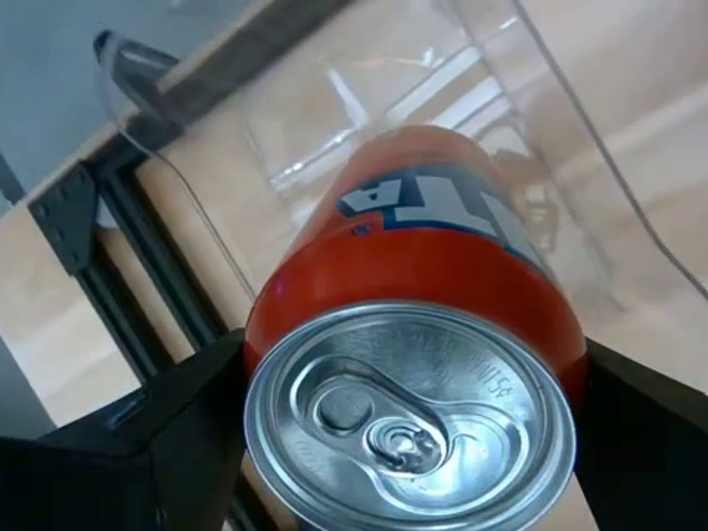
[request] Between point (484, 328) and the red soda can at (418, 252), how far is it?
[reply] about 1.5 centimetres
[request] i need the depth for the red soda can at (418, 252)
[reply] about 7.5 centimetres
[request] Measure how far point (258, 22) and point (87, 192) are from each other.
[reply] about 15.8 centimetres
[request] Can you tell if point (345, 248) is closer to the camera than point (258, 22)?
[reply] yep
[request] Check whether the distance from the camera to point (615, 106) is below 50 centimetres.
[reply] yep
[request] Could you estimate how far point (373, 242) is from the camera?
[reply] about 7.7 centimetres
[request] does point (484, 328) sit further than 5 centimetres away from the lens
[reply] yep
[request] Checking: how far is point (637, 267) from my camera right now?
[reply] about 27.1 centimetres
